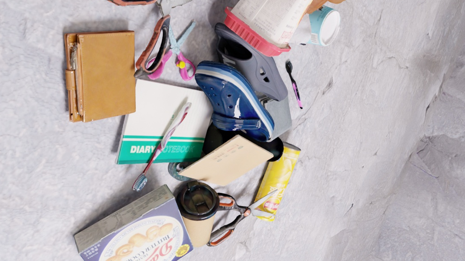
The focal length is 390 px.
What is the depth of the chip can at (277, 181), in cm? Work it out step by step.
Edges: (289, 144), (260, 219)
Actual size parallel to the image plane ≈ 22.1 cm
Size in pixels = sqrt((289 - 260)^2 + (219 - 144)^2) = 80 px
Depth = focal length * actual size / size in pixels = 390 * 22.1 / 80 = 107.7 cm
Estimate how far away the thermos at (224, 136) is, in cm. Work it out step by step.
Edges: (205, 139), (283, 145)
Actual size parallel to the image plane ≈ 18.2 cm
Size in pixels = sqrt((283 - 205)^2 + (145 - 139)^2) = 78 px
Depth = focal length * actual size / size in pixels = 390 * 18.2 / 78 = 91.0 cm
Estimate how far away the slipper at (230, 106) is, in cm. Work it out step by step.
Edges: (208, 60), (261, 141)
Actual size parallel to the image plane ≈ 18.8 cm
Size in pixels = sqrt((261 - 208)^2 + (141 - 60)^2) = 97 px
Depth = focal length * actual size / size in pixels = 390 * 18.8 / 97 = 75.6 cm
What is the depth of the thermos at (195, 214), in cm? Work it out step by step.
Edges: (186, 182), (208, 241)
Actual size parallel to the image plane ≈ 13.7 cm
Size in pixels = sqrt((208 - 186)^2 + (241 - 182)^2) = 63 px
Depth = focal length * actual size / size in pixels = 390 * 13.7 / 63 = 84.8 cm
